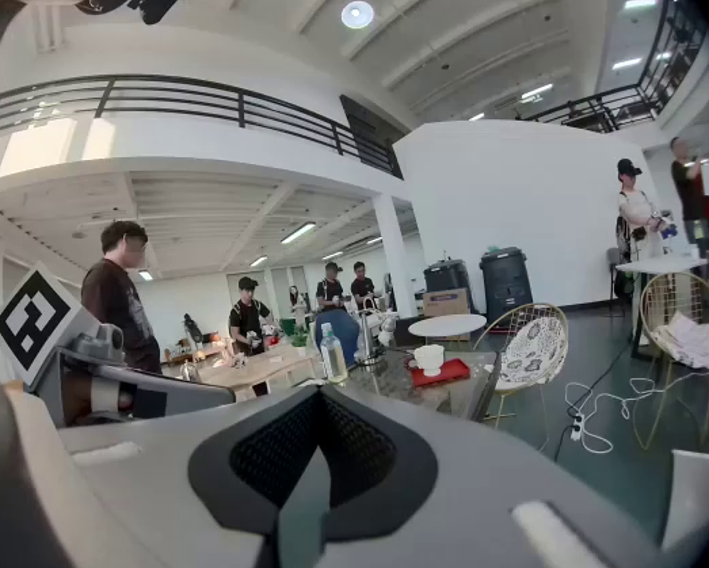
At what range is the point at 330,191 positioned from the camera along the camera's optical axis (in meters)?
3.24

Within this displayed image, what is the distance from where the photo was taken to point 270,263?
5.44 meters

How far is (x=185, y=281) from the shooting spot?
4656mm

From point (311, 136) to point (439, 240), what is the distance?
267.3cm

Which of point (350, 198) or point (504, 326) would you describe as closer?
point (504, 326)

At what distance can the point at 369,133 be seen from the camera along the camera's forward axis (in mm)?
5243

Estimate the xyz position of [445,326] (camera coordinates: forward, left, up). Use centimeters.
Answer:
(125.9, -57.9, -26.2)

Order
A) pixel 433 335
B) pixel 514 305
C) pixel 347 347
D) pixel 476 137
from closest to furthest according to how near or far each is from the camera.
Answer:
1. pixel 433 335
2. pixel 347 347
3. pixel 514 305
4. pixel 476 137

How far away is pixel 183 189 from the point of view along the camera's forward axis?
6.068ft

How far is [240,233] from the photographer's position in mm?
3822

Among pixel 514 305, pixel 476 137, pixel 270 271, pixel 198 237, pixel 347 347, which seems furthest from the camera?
pixel 270 271

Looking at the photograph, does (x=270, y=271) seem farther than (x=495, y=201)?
Yes

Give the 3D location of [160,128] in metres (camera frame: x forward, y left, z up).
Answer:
(1.011, 1.573, 1.355)

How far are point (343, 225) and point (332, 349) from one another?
13.854 ft

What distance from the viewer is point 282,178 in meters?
2.06

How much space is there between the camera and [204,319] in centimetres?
485.7

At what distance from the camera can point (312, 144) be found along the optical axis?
8.291 feet

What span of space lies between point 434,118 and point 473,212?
4720 millimetres

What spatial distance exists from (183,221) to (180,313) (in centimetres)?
341.9

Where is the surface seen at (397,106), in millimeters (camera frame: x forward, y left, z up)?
(4647, -1342, 4853)

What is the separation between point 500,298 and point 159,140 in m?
3.92

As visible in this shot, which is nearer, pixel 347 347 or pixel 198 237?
pixel 347 347

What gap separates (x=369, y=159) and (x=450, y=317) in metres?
3.23
